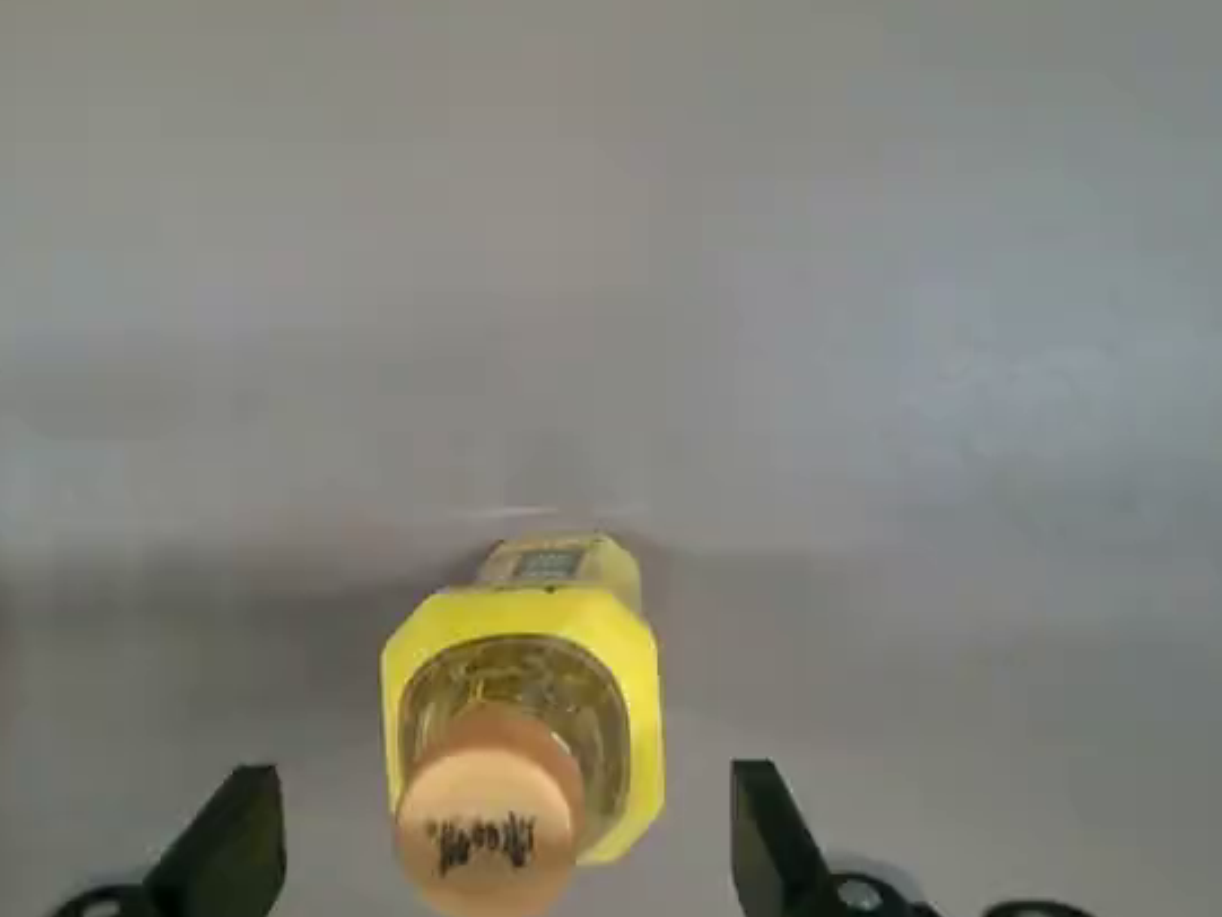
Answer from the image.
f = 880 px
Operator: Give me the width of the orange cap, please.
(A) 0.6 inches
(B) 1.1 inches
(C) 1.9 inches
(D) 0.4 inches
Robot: B
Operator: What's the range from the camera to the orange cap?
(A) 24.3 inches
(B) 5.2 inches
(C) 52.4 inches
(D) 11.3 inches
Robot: B
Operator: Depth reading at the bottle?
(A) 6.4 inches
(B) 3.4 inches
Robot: A
